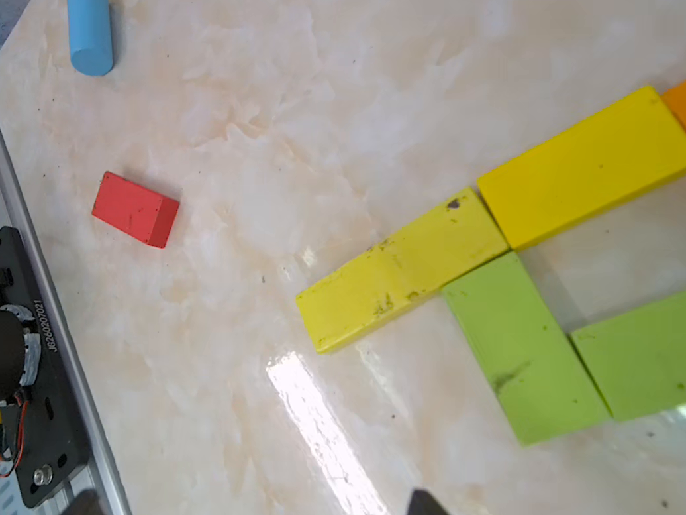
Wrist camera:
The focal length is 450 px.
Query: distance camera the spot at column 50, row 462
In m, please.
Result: 0.262 m
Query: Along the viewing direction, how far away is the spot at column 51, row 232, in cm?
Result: 31.1 cm
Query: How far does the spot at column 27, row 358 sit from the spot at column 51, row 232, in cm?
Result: 9.3 cm
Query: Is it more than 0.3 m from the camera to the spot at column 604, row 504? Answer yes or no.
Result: no
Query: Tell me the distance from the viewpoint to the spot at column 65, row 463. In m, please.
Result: 0.257 m
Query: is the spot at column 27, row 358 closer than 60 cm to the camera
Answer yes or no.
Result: yes
